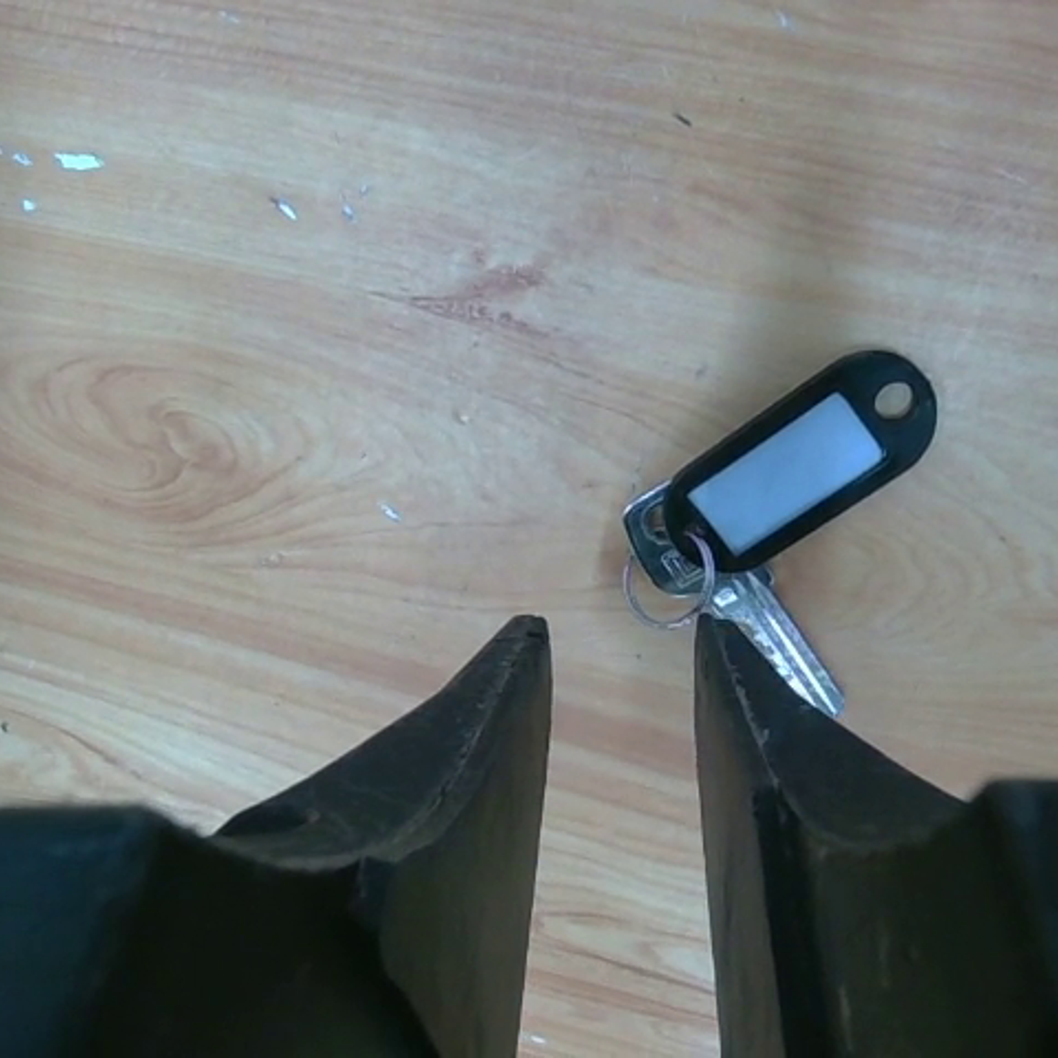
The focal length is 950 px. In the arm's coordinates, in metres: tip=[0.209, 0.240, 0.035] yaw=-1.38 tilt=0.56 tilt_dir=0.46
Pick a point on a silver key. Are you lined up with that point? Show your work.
Silver key: at (752, 600)
Where the gripper would land: (613, 581)
Offset right in the picture: about 0.025 m
Offset up in the picture: about -0.001 m
Picture right, in the arm's axes = (cos(yaw), sin(yaw)) = (cos(-1.38), sin(-1.38)) = (0.190, -0.982)
Picture up, in the arm's axes = (-sin(yaw), cos(yaw)) = (0.982, 0.190)
Move = offset right * picture right + offset up * picture up = 0.025 * (0.190, -0.982) + (-0.001) * (0.982, 0.190) = (0.004, -0.025) m
Goal = tip + move = (0.209, 0.240) + (0.004, -0.025) = (0.213, 0.215) m
Distance to move = sqrt(0.004^2 + (-0.025)^2) = 0.025 m
Lined up (within 0.02 m)? 0.025 >= 0.02, so no
